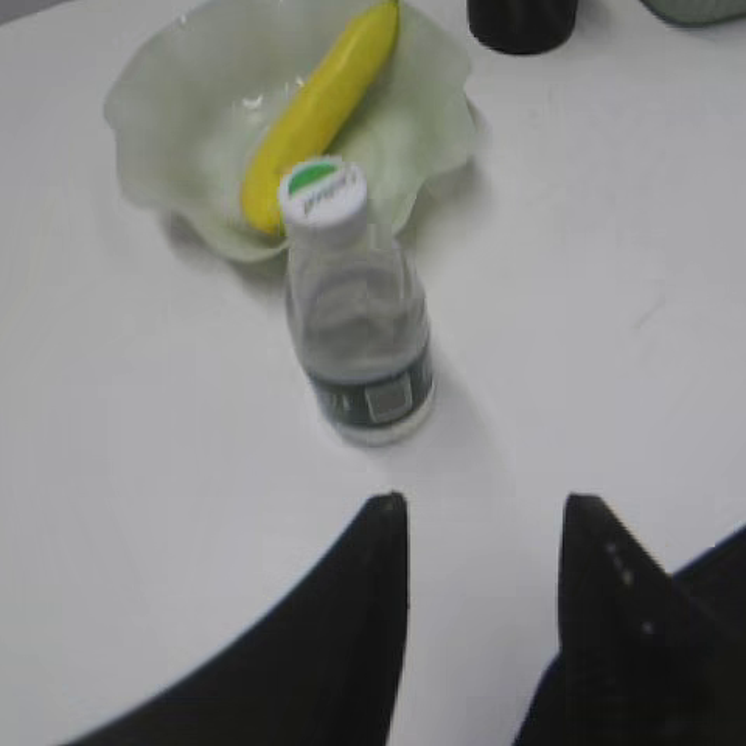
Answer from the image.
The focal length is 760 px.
[request] With a gradient filter shading the upper part of the frame, which of the banana or the bottle at pixel (355,311) receives heavier shading?
[reply] the banana
[request] If you convert top-origin pixel y to y-up coordinates using y' = height - y, which has the larger y', the bottle at pixel (355,311) or the banana?
[reply] the banana
[request] If pixel size alone were used to judge real size, would that method underestimate or overestimate the banana relative to the bottle at pixel (355,311)?
[reply] underestimate
